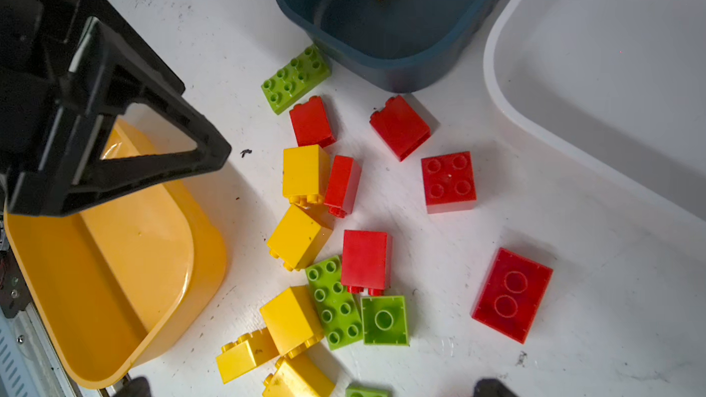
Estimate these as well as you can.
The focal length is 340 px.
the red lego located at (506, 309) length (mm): 47
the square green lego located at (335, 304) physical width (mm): 32
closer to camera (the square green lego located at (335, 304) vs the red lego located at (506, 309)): red lego
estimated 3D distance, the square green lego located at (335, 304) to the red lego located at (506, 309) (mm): 118
